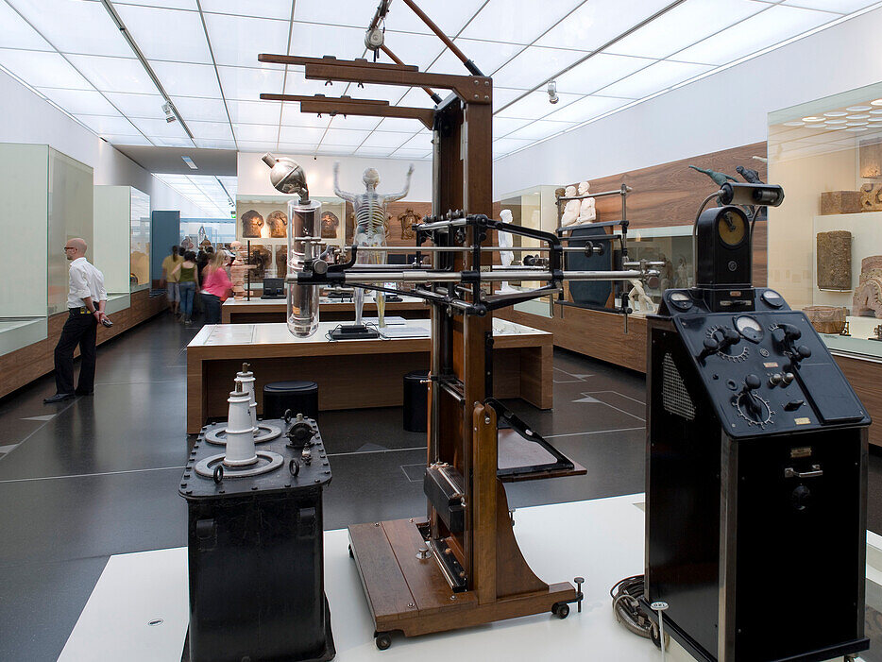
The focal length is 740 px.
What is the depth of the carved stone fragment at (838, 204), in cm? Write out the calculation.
Endpoints: (819, 204), (861, 201)
Actual span: about 28.8 cm
Span in pixels = sqrt((861 - 819)^2 + (204 - 201)^2) = 42 px
Distance = focal length * actual span / span in pixels = 740 * 28.8 / 42 = 507.4 cm
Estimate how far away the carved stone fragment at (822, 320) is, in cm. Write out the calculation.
Endpoints: (802, 310), (847, 311)
Actual span: about 31.4 cm
Span in pixels = sqrt((847 - 802)^2 + (311 - 310)^2) = 45 px
Distance = focal length * actual span / span in pixels = 740 * 31.4 / 45 = 516.4 cm
